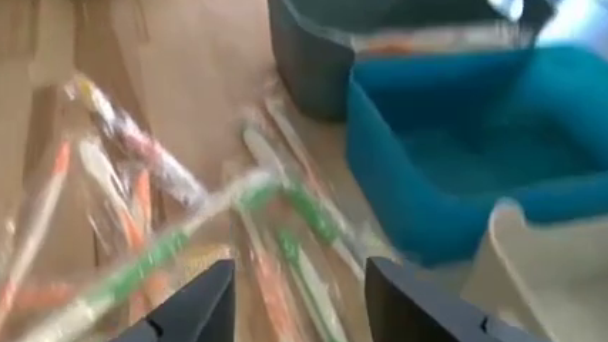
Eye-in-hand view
- If the image centre were the origin and the x-axis pointed left, would the white bin seen at (598, 281)'s x value be positive or negative?
- Negative.
- Which way should the teal bin seen at (528, 126) slide to reach the nearer side edge of the photo, left or right?
- Right.
- Would the teal bin seen at (528, 126) mostly fit inside a crop of the image's right half?
- Yes.
